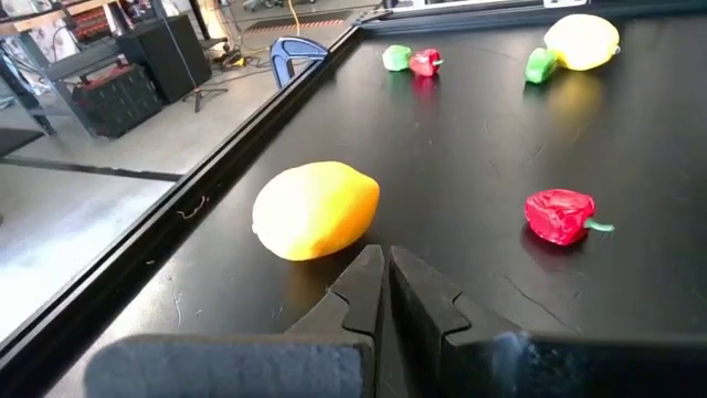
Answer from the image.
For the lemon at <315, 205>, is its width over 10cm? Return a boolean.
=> False
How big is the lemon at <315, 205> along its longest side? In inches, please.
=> 3.1
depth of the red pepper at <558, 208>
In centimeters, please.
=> 20.2
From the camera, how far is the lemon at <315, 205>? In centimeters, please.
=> 20.4
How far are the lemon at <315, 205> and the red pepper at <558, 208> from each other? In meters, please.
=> 0.138
